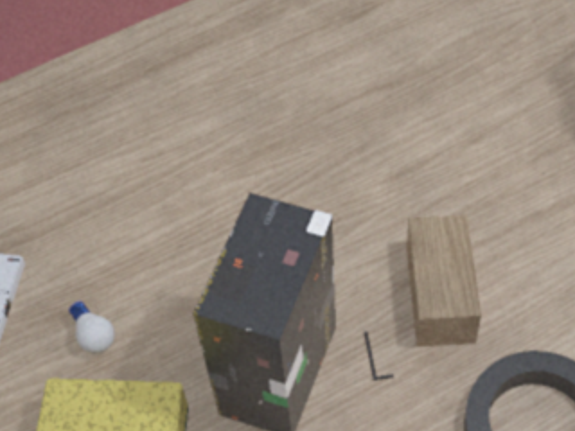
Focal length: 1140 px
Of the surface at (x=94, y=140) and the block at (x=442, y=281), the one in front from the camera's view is the block at (x=442, y=281).
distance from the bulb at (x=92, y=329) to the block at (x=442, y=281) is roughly 0.271 m
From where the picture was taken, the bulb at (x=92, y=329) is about 0.876 m away.
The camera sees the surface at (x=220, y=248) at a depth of 0.946 m.
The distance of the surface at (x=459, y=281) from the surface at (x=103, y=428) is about 0.286 m.
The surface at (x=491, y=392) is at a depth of 0.834 m.
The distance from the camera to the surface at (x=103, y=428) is 0.817 m.
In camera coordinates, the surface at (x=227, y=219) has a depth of 0.961 m.
